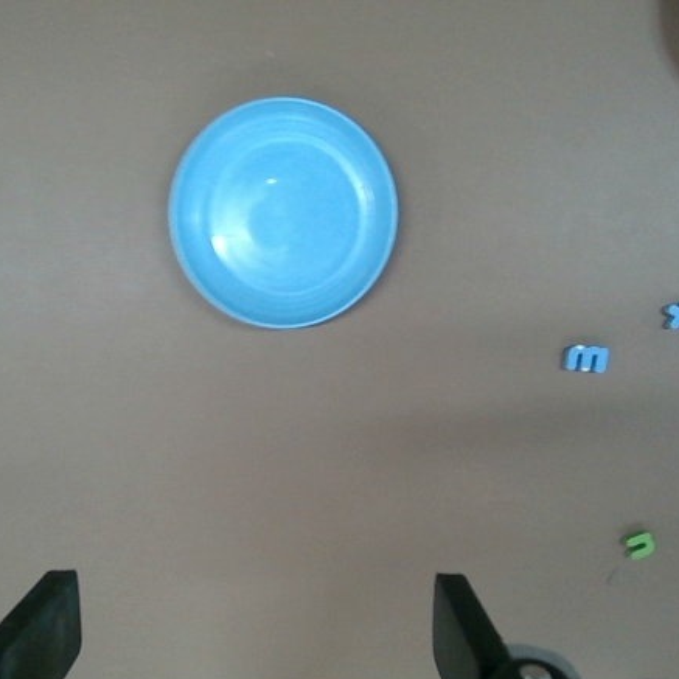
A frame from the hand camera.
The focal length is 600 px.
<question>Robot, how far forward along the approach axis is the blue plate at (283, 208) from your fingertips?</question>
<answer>16 inches</answer>
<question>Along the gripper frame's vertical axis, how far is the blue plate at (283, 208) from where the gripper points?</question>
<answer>up 7 inches</answer>
